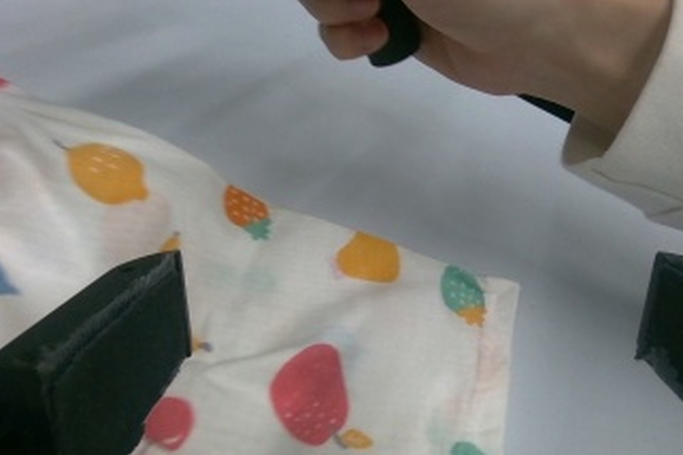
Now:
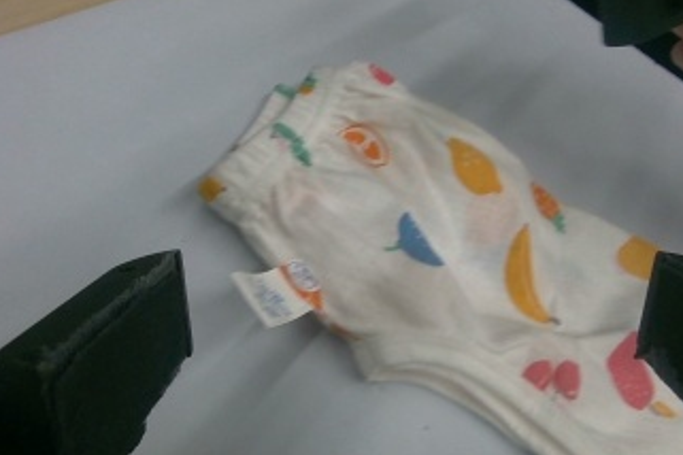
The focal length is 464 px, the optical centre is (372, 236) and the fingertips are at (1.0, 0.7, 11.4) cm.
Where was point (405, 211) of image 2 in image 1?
out of view
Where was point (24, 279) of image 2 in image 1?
out of view
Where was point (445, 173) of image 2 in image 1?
[64, 183]
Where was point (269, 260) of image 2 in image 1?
out of view
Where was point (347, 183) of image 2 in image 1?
out of view
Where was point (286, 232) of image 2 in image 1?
out of view
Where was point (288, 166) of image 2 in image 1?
out of view
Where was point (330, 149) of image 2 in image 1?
out of view
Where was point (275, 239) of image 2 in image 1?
out of view
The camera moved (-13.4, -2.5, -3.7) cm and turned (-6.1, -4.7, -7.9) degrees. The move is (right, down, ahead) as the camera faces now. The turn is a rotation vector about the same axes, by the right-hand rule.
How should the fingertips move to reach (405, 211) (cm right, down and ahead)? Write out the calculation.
Match in image 1: out of view, so can't triangulate
Depth by eye: about 19.9 cm
Right of the camera = (x - centre x) * depth / focal length = (405 - 372) * 19.9 / 464 = 1.4 cm
Down from the camera = (y - centre y) * depth / focal length = (211 - 236) * 19.9 / 464 = -1.1 cm
Offset = (right, down, depth) - fingertips = (1.4, -1.1, 19.9) - (1.0, 0.7, 11.4) = (0.4, -1.8, 8.5) cm
Would the fingertips close on that exact spot? no
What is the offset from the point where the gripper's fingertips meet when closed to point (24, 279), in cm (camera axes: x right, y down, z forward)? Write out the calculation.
Match in image 1: out of view, so can't triangulate
Depth by eye: about 15.6 cm
Right of the camera: about -11.9 cm
Down from the camera: about 1.5 cm
Offset = (right, down, depth) - fingertips = (-11.9, 1.5, 15.6) - (1.0, 0.7, 11.4) = (-12.9, 0.8, 4.2) cm
Would the fingertips close on that exact spot? no
